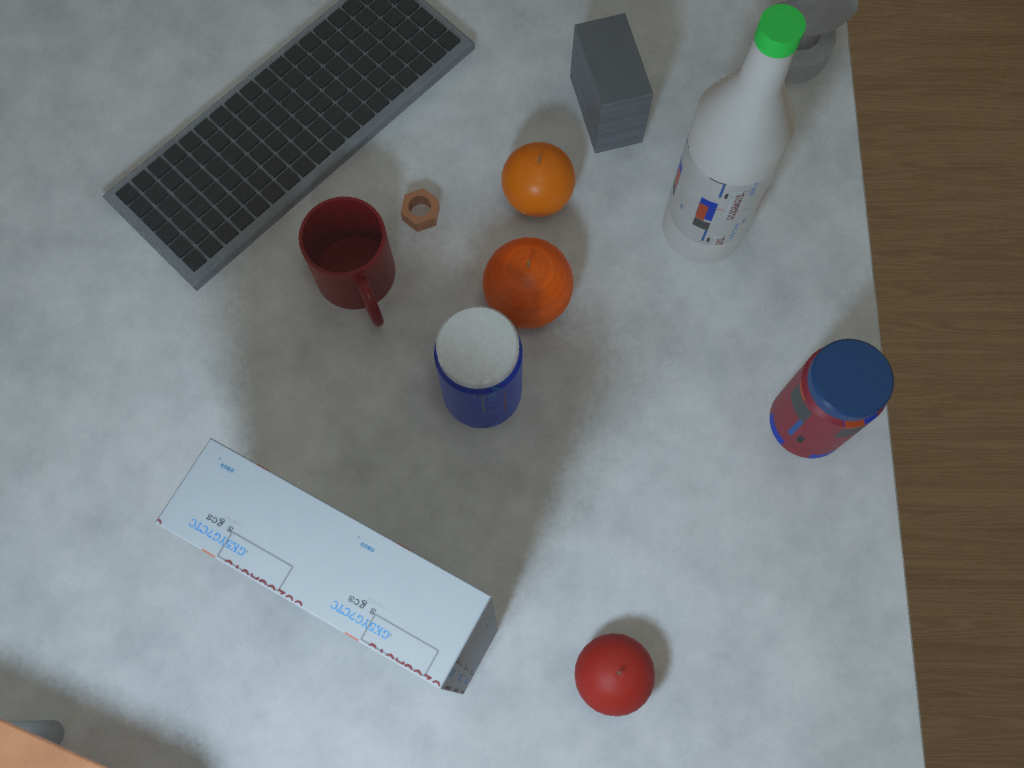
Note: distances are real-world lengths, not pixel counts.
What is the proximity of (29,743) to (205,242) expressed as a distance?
1.456ft

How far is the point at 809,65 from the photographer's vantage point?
3.230 feet

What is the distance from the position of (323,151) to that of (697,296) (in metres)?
0.372

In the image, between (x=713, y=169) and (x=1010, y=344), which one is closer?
(x=713, y=169)

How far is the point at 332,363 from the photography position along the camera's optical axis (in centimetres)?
93.1

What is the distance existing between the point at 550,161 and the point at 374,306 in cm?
20.4

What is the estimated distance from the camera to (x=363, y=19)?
1.017m

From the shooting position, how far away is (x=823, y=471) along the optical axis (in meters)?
0.901

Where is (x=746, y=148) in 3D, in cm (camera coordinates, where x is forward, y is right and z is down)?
(77.2, 17.3, -17.4)

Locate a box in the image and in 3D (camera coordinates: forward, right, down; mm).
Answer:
[333,567], at (602, -103, 106)

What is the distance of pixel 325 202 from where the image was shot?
892 millimetres

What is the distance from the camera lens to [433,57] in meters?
1.005

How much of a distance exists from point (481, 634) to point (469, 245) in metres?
0.405

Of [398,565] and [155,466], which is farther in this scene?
[155,466]

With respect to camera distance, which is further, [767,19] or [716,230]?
[716,230]

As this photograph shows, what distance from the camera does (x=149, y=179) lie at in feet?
3.171

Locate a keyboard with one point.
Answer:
(285, 130)

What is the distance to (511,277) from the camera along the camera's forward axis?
879 mm

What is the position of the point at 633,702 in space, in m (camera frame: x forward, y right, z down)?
(0.799, 0.093, 0.244)
